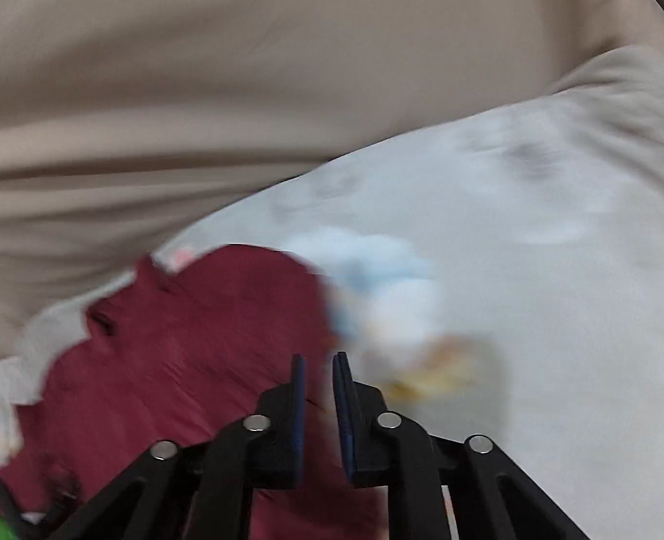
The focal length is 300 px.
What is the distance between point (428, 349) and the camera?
0.438 ft

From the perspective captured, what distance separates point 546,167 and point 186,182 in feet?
1.136

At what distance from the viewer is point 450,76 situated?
0.884 feet

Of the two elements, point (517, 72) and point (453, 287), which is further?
point (517, 72)

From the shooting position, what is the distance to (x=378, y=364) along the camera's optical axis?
0.458ft

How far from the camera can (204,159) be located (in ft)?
0.962

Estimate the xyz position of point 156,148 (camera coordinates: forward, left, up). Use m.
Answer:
(0.258, 0.181, 0.132)

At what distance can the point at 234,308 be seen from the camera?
0.612 feet

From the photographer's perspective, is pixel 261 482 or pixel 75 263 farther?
pixel 75 263

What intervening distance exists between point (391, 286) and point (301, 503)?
0.400 ft

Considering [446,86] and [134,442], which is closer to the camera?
[134,442]

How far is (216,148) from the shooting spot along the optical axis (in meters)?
0.287

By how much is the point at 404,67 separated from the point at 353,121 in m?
0.087

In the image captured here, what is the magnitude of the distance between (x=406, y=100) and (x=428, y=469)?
333 millimetres

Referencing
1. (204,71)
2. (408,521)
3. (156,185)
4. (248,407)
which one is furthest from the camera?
(156,185)

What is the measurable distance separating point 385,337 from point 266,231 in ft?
0.396

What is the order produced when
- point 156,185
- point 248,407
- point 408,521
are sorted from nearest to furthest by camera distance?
point 408,521 → point 248,407 → point 156,185

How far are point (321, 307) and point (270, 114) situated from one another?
0.217 metres

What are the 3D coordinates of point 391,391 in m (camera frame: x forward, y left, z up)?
(0.130, -0.028, -0.056)

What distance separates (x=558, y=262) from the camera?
0.411 ft

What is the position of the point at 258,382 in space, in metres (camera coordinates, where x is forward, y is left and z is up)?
(0.156, 0.041, -0.062)

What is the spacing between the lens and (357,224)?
0.192 m

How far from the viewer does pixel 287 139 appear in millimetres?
295
